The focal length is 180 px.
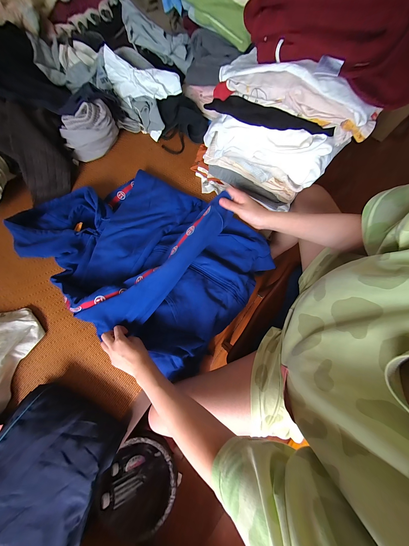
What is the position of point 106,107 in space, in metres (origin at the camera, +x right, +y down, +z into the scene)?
(-0.336, -0.566, 0.599)

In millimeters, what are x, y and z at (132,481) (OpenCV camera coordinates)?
(-255, 742, 625)

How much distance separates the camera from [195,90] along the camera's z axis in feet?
2.200

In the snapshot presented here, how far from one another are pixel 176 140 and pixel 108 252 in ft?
1.782

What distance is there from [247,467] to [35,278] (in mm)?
722

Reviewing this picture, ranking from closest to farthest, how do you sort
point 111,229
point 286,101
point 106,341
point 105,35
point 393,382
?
point 393,382
point 286,101
point 106,341
point 111,229
point 105,35

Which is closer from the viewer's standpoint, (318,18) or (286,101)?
(318,18)

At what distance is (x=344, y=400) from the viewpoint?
196 mm

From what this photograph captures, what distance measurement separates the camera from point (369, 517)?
127 millimetres

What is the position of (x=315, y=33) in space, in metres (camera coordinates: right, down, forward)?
(0.166, -0.358, 0.262)

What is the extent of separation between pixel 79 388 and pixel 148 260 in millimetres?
389

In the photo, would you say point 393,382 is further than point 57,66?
No

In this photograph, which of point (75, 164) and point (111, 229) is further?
point (75, 164)

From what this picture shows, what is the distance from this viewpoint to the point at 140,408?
0.458 metres

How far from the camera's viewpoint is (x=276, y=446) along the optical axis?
23.4cm

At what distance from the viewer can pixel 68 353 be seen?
0.505 m

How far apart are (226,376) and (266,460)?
20.6 centimetres

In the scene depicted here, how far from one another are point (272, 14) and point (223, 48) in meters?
0.354

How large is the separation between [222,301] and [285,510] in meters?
0.398

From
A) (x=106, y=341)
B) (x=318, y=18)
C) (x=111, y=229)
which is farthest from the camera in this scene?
(x=111, y=229)

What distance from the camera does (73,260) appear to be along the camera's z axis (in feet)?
1.772

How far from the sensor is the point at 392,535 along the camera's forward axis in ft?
0.374

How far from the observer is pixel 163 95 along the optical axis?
62.4cm
